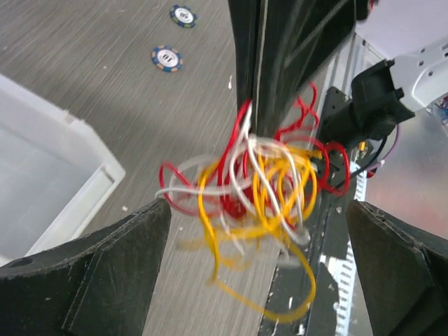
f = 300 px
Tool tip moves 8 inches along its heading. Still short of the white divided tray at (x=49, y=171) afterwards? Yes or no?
No
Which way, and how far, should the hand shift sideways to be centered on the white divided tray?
8.3 inches to the left
